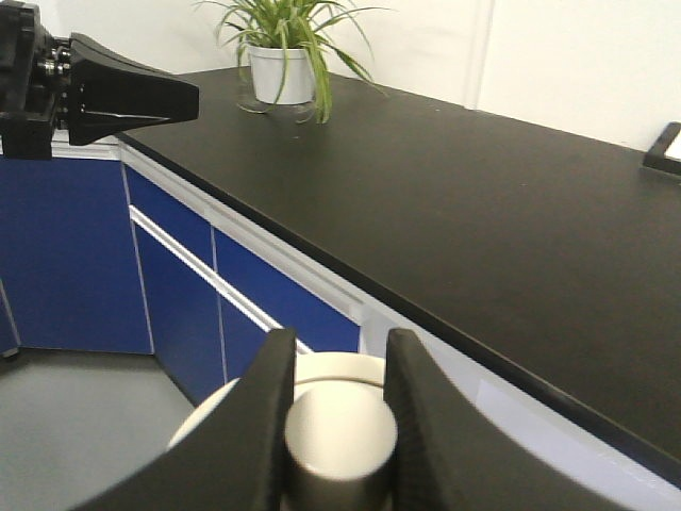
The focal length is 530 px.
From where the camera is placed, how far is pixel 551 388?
1.610ft

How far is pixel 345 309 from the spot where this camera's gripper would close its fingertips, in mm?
587

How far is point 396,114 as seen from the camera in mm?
1273

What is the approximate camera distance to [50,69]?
10.57 inches

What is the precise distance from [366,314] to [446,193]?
30.9cm

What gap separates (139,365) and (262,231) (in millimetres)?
971

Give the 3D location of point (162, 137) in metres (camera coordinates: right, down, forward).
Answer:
(-0.360, -0.201, 1.066)

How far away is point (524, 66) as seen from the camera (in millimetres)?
1189

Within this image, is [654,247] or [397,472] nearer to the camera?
[397,472]

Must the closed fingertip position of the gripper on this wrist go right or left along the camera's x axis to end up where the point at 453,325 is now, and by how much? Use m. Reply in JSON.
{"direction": "right", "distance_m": 0.120}

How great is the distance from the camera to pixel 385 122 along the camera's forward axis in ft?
3.97

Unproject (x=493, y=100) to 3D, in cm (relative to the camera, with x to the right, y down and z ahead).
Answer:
(36.2, -32.8, 126.6)

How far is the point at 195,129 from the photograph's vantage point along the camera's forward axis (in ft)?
3.66

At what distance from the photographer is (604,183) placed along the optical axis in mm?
960

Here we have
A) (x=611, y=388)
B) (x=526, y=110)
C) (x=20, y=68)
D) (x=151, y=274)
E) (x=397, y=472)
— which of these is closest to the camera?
(x=397, y=472)

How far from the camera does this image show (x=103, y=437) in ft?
4.38

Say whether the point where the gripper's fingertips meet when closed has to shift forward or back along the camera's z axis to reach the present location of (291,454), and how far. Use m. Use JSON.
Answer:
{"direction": "back", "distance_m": 0.030}

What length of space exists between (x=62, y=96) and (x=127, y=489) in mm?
260

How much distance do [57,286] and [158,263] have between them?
0.37 m

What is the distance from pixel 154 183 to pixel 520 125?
825 millimetres

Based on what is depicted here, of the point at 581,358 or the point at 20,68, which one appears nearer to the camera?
the point at 20,68

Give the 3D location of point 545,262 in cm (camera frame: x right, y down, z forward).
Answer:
(26.7, 3.2, 69.3)

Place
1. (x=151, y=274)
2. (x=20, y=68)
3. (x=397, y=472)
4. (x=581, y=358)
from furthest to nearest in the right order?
1. (x=151, y=274)
2. (x=581, y=358)
3. (x=20, y=68)
4. (x=397, y=472)

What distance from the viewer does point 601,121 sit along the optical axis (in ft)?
3.60

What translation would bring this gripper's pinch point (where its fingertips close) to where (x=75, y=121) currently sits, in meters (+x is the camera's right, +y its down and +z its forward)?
(-0.140, -0.091, 0.160)

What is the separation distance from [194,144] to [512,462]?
1.04 m

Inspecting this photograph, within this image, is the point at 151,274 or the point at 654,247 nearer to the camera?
the point at 654,247
